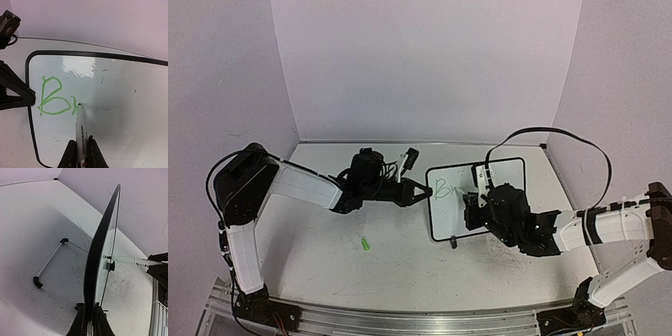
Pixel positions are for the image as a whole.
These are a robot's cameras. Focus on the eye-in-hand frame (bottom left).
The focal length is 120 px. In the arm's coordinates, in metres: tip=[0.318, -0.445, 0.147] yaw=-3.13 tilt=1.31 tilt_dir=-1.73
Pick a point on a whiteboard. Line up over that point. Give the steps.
Whiteboard: pixel (99, 248)
Where the gripper would land: (49, 326)
Error right in the picture ≈ -0.033 m (measured in the arm's xy plane; from this camera angle, the point appears right of the landing spot)
Error up in the picture ≈ 0.005 m
Picture right, in the arm's axes = (cos(yaw), sin(yaw)) = (cos(-3.13), sin(-3.13)) = (-1.000, -0.012)
Picture up, in the arm's axes = (-sin(yaw), cos(yaw)) = (0.012, -1.000)
Move = error right * picture right + error up * picture up = -0.033 * (-1.000, -0.012) + 0.005 * (0.012, -1.000) = (0.033, -0.005) m
New position = tip + move = (0.318, -0.445) + (0.033, -0.005) = (0.351, -0.450) m
Length of the move = sqrt(0.033^2 + (-0.005)^2) = 0.033 m
Lined up to begin with (within 0.02 m)? 0.033 >= 0.02, so no
